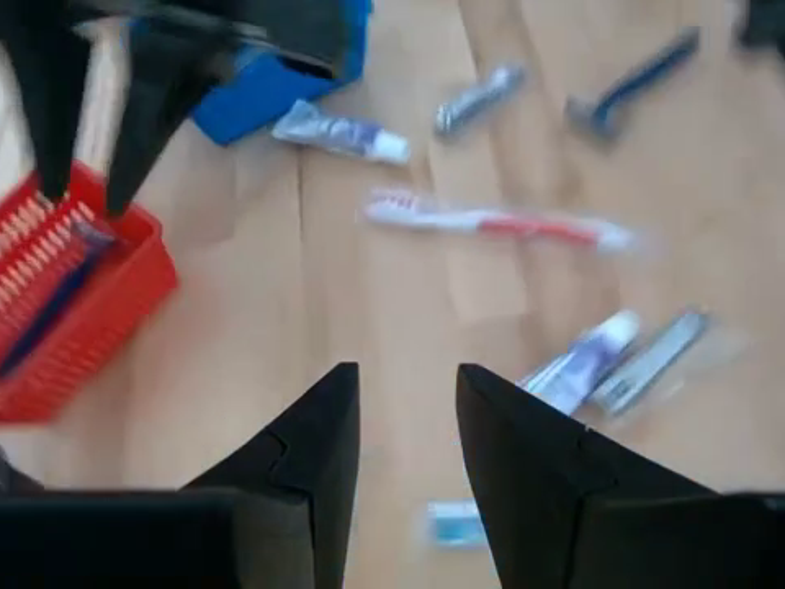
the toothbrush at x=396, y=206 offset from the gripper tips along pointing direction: 24.1 cm.
